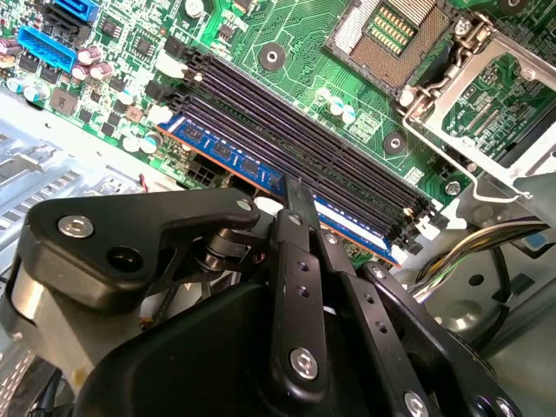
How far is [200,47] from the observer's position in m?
0.154

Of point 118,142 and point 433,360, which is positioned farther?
point 118,142

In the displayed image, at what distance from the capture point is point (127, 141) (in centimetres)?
17.5

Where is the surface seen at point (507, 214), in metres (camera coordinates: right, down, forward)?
(0.133, 0.004, 0.197)

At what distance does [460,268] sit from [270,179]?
14.7 cm

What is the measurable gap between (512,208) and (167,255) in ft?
0.639

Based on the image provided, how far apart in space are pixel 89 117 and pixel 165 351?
14.9 centimetres

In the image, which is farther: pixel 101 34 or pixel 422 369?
pixel 101 34

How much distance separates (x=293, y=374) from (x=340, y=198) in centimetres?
13.2

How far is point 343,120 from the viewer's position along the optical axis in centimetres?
16.6

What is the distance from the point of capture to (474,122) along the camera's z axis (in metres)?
0.172

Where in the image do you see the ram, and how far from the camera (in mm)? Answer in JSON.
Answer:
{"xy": [235, 158], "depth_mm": 165}

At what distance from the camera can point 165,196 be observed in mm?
95

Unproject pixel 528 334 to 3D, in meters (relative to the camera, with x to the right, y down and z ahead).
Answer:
(0.170, 0.086, 0.231)

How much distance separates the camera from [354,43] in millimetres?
154

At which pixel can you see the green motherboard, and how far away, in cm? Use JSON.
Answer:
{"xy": [287, 39], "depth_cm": 15.4}

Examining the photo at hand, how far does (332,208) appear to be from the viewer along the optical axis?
180 millimetres

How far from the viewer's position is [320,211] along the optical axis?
0.172 meters

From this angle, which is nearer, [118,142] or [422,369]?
[422,369]
